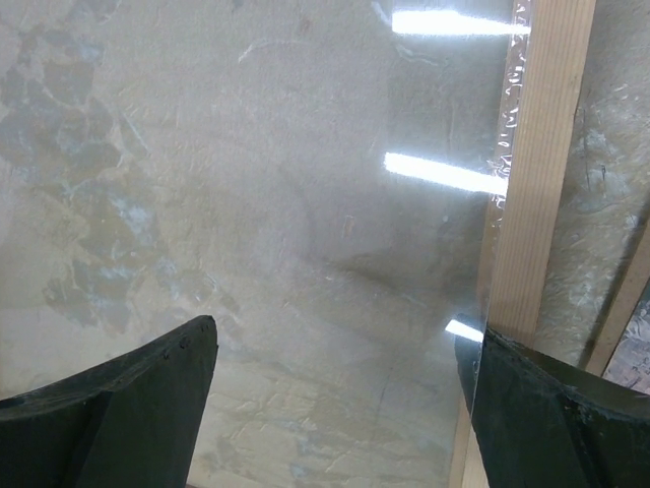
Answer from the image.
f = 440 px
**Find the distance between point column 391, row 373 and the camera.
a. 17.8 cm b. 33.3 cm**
a. 17.8 cm

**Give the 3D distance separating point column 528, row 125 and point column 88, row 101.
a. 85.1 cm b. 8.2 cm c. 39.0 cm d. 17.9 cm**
d. 17.9 cm

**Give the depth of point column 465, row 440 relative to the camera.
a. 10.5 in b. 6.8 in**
b. 6.8 in

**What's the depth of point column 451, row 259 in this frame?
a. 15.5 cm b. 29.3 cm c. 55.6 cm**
a. 15.5 cm

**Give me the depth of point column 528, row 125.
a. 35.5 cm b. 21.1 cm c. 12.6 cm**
c. 12.6 cm

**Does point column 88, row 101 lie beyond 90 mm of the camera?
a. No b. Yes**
b. Yes

